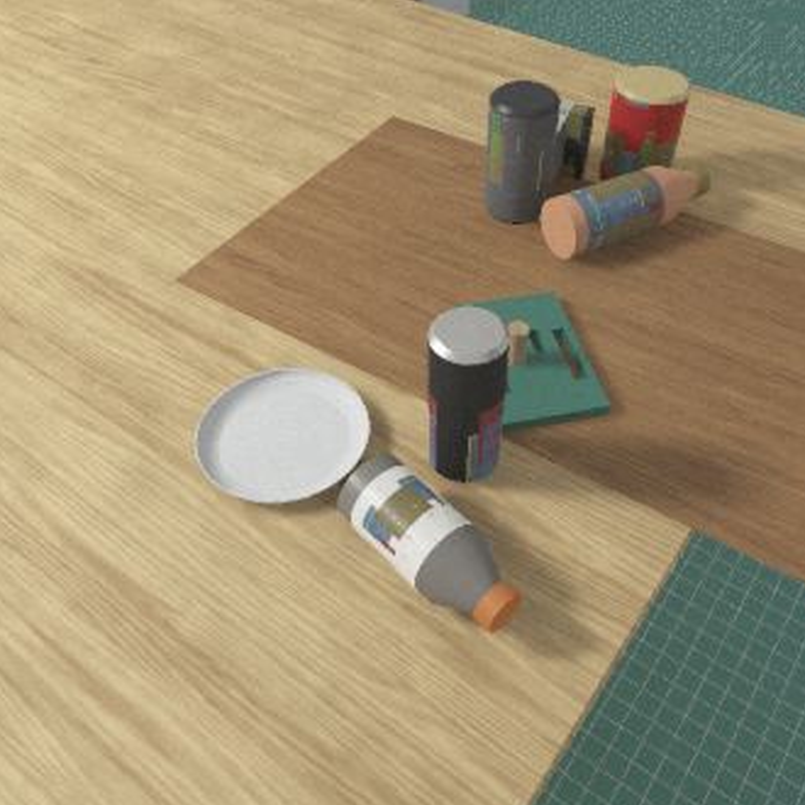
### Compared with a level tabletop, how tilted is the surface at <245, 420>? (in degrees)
1°

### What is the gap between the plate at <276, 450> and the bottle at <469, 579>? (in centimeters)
2.7 cm

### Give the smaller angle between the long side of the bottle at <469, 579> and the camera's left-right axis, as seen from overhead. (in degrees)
49°

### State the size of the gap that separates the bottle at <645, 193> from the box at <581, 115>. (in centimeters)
6.3 cm

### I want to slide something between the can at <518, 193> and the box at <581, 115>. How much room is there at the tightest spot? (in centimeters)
4.5 cm

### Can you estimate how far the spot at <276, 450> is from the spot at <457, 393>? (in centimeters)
17.0 cm

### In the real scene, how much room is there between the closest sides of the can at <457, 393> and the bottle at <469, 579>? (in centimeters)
2.7 cm

